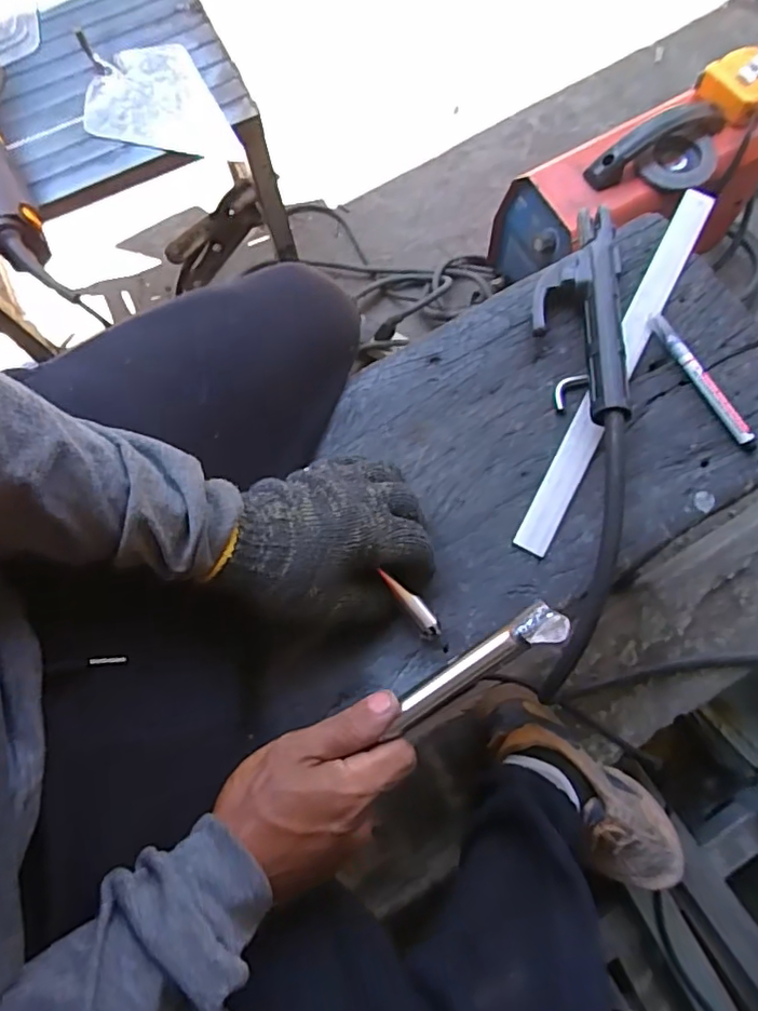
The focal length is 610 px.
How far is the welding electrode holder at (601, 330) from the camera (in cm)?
48.4
